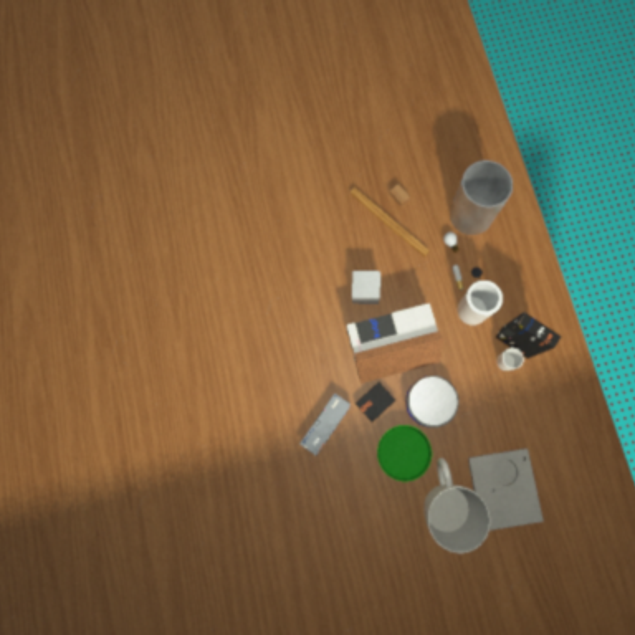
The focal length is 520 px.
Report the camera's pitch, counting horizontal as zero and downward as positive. 77 deg.
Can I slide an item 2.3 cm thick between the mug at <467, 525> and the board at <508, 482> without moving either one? No.
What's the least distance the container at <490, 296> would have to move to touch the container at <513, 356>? 6.1 cm.
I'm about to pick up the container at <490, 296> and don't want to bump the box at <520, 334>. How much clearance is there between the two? 3.0 cm.
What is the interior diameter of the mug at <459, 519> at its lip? 8.6 cm.
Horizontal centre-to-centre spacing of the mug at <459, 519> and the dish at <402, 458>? 11.1 cm.
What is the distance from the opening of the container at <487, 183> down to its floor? 11.9 cm.
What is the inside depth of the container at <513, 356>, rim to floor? 3.9 cm.
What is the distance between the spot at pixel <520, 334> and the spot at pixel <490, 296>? 8.7 cm.
